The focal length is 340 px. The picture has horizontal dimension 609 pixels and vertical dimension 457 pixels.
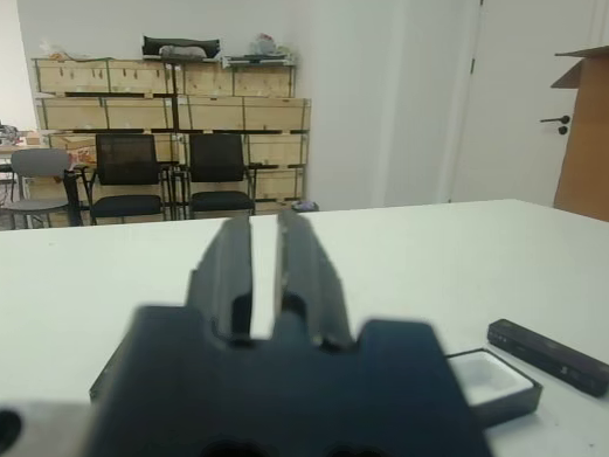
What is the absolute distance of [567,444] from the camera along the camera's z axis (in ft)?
0.708

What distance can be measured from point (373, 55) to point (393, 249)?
2479 millimetres

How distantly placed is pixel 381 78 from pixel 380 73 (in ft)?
0.134

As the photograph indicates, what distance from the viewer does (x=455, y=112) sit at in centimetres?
282.6

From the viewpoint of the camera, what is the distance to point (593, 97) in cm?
194.6

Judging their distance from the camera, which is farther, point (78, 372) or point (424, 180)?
point (424, 180)

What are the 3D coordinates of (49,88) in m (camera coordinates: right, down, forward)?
(-1.845, -1.026, 2.353)

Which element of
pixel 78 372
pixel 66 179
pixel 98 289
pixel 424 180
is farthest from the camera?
pixel 424 180

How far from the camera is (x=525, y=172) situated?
2409mm

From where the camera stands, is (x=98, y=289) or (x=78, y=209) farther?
(x=78, y=209)

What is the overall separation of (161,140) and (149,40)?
27.24 inches

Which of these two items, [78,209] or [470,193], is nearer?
[78,209]

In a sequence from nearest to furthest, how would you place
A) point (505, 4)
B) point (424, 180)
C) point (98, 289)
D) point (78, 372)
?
point (78, 372), point (98, 289), point (505, 4), point (424, 180)

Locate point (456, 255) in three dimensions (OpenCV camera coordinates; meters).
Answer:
(0.223, 0.041, 0.541)

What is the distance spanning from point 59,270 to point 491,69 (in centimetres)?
288.4

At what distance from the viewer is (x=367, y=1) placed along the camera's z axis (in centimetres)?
255.7

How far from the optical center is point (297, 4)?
2.773m

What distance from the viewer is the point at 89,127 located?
2484 millimetres

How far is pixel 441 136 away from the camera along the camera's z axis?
2.856 meters

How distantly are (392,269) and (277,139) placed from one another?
2.431m

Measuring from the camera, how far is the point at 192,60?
2.578 meters

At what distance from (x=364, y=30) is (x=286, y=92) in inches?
27.25

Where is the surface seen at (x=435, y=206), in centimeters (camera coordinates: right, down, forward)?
(31.4, -5.2, 89.0)
